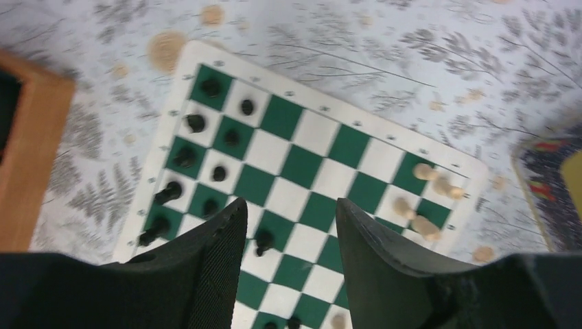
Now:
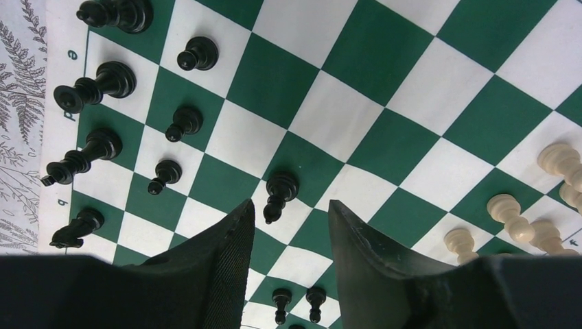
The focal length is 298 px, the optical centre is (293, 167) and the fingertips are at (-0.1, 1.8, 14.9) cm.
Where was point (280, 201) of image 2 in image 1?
[262, 246]
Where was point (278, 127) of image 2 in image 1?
[259, 207]
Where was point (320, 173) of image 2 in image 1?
[283, 231]
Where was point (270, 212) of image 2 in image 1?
[257, 251]
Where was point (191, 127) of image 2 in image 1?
[212, 211]
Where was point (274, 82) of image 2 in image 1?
[255, 184]
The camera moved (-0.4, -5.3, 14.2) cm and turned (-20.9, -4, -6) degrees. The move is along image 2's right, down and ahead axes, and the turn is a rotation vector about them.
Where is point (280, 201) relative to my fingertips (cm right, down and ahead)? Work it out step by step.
Match in image 1: (262, 246)
Lens distortion: small
Corrected for the turn = (262, 246) rotated by (20.9, 4, 6) degrees = (281, 133)
Parallax in y = 133 − 201 = -68 px
Pixels from centre = 133 − 167 = -34 px
Depth = (focal length × move down − pixels from centre × move ahead) ÷ parallax = (298 × (-5.3) − (-34) × 14.2) ÷ (-68) = (-1579.4 − (-482.8)) ÷ (-68) = -1096.6 ÷ (-68) = 16.1 cm
Right of the camera = (x − centre x) × depth ÷ focal length = (280 − 293) × 16.1 ÷ 298 = -0.7 cm
Down from the camera = (y − centre y) × depth ÷ focal length = (201 − 167) × 16.1 ÷ 298 = 1.8 cm
Offset = (right, down, depth) − fingertips = (-0.7, 1.8, 16.1) − (-0.1, 1.8, 14.9) = (-0.6, 0.0, 1.2) cm
Is that point where the fingertips would close? maybe
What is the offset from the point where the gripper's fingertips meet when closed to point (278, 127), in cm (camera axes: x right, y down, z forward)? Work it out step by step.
Match in image 1: (259, 207)
Lens distortion: small
Corrected for the turn = (259, 207) rotated by (20.9, 4, 6) degrees = (281, 94)
Parallax in y = 94 − 127 = -33 px
Pixels from centre = 94 − 167 = -73 px
Depth = (focal length × move down − pixels from centre × move ahead) ÷ parallax = (298 × (-5.3) − (-73) × 14.2) ÷ (-33) = (-1579.4 − (-1036.6)) ÷ (-33) = -542.8 ÷ (-33) = 16.4 cm
Right of the camera = (x − centre x) × depth ÷ focal length = (278 − 293) × 16.4 ÷ 298 = -0.8 cm
Down from the camera = (y − centre y) × depth ÷ focal length = (127 − 167) × 16.4 ÷ 298 = -2.2 cm
Offset = (right, down, depth) − fingertips = (-0.8, -2.2, 16.4) − (-0.1, 1.8, 14.9) = (-0.7, -4.0, 1.5) cm
Is that point where the fingertips would close? no
